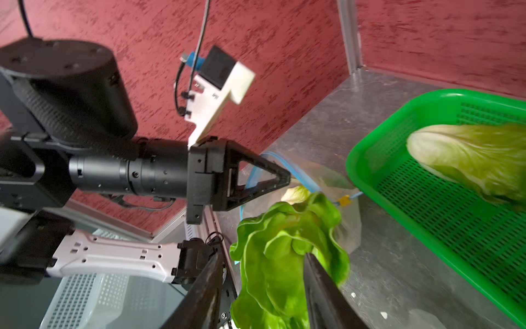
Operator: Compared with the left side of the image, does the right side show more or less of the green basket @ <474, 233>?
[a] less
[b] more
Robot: [b] more
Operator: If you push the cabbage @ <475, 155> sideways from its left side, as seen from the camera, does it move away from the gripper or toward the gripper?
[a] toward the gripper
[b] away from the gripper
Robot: [b] away from the gripper
